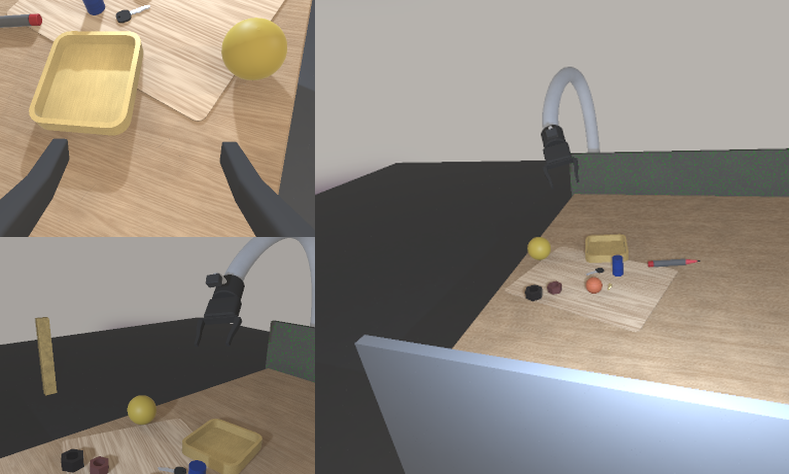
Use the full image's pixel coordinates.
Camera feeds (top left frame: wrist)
[request] Between the ball at column 254, row 48 and the marker at column 6, row 20, how far is it, in cm? Number only.
[reply] 35.2
[request] the depth at the ball at column 254, row 48, in cm? Number only.
[reply] 28.7
[request] Depth estimate for the marker at column 6, row 20, please. (Unit: cm) Number only.
[reply] 41.5
[request] Which of these two is further from the camera: the key at column 127, row 13, point column 296, row 119?
[reply] point column 296, row 119
[request] how much deeper in the frame is point column 153, row 37 than point column 160, row 134
(Unit: cm) Number only.
[reply] 5.7
[request] Based on this photo, what's the distance between point column 118, row 56 and the key at column 127, row 13, in cm? Number only.
[reply] 7.4
[request] What depth does the camera see the tray at column 89, row 83 at, in cm? Number only.
[reply] 36.4
[request] Between point column 146, row 119 and the tray at column 89, row 83, how far is it, in cm? Number only.
[reply] 9.1
